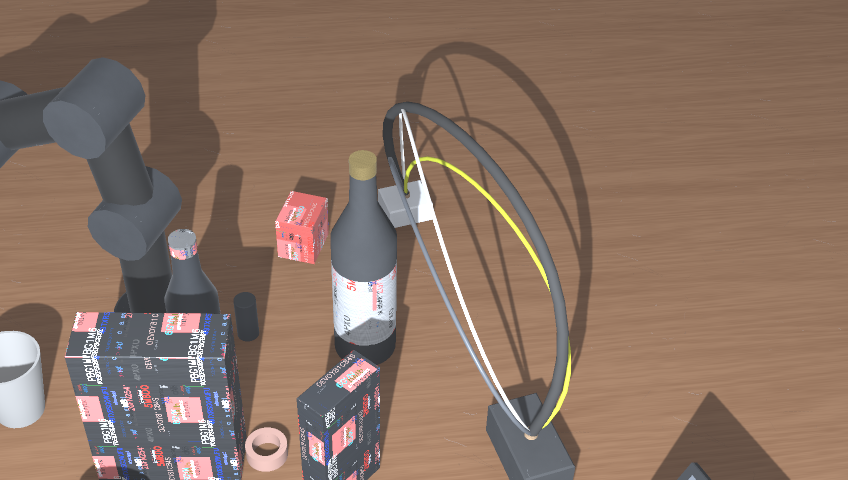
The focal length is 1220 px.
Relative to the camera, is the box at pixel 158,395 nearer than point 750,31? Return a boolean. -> true
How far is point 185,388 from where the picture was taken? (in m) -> about 1.25m
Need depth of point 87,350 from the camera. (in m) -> about 1.22m
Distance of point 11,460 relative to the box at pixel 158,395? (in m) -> about 0.24m
